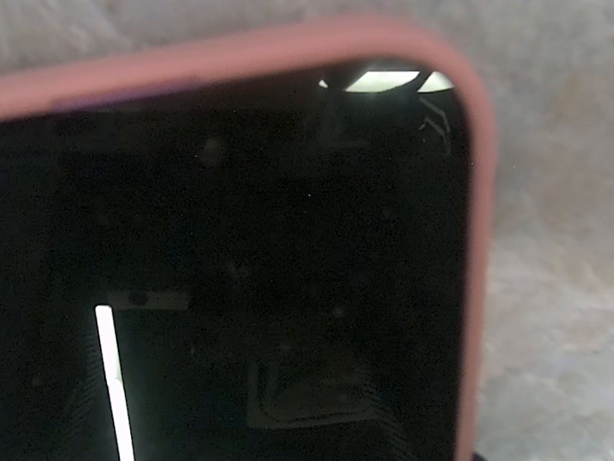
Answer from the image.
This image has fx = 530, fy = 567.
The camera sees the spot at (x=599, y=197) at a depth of 0.079 metres.
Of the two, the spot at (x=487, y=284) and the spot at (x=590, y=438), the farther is the spot at (x=590, y=438).
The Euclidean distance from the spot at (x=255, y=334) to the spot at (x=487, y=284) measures 0.036 metres.
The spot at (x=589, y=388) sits 0.099 metres from the camera.
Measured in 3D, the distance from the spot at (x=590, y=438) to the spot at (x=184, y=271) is 0.081 metres.
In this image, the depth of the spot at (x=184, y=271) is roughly 0.070 metres.
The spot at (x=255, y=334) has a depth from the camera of 0.076 metres.
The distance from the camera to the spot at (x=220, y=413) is 0.082 metres.
